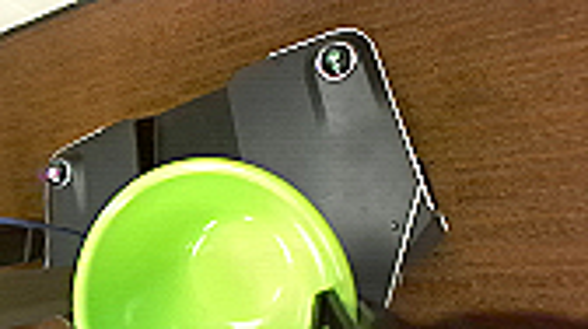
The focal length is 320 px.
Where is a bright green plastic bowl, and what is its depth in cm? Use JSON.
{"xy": [211, 253], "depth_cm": 18.1}
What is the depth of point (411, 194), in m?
0.37
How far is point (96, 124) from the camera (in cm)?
86.0
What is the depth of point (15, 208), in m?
0.97
